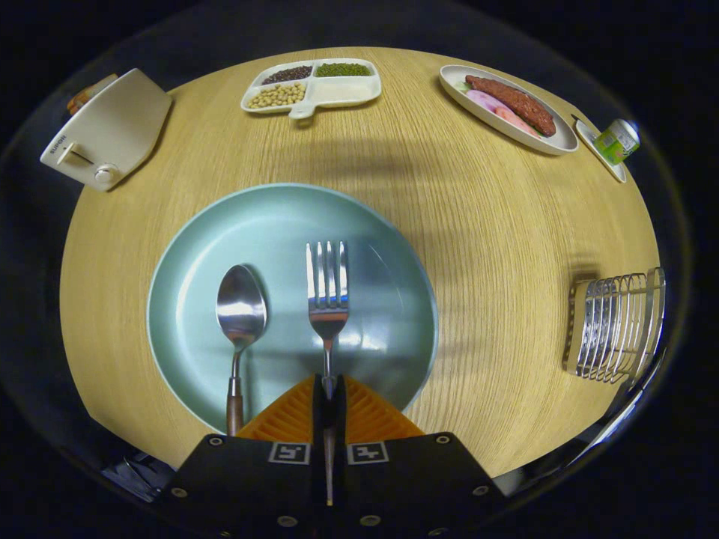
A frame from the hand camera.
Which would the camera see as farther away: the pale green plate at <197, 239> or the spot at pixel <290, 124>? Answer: The spot at pixel <290, 124>
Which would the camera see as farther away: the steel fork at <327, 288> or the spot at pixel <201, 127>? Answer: The spot at pixel <201, 127>
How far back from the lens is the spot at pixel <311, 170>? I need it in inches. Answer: 7.4 in
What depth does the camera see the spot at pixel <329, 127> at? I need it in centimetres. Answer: 20.0 cm
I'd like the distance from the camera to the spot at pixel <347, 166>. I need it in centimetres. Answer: 19.0 cm
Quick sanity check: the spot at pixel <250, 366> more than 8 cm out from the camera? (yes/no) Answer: Yes
